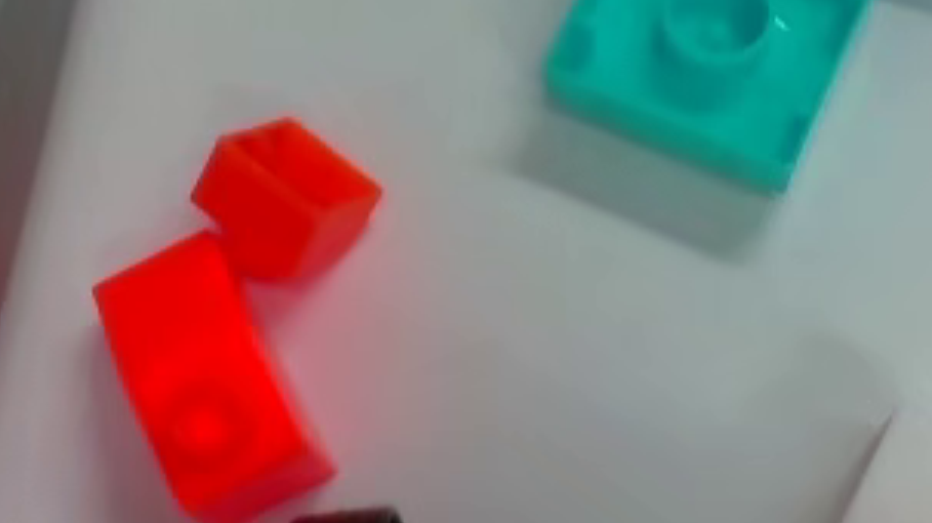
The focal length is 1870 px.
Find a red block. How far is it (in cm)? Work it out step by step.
Position in the image: (284, 195)
Endpoints: (212, 154), (339, 251)
Span in pixels = √((339 − 212)² + (251 − 154)²) = 160 px
Actual span ≈ 1.9 cm
Depth = focal length × actual span / span in pixels = 1870 × 1.9 / 160 = 22.2 cm
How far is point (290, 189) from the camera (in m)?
0.215
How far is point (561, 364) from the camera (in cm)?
22.1
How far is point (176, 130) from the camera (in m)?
0.234
